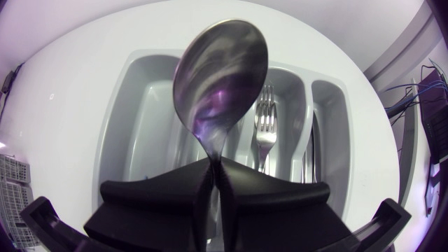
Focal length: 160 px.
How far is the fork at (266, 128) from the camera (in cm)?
18.4
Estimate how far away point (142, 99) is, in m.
0.201
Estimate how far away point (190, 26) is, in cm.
26.2
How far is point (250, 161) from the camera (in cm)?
16.7
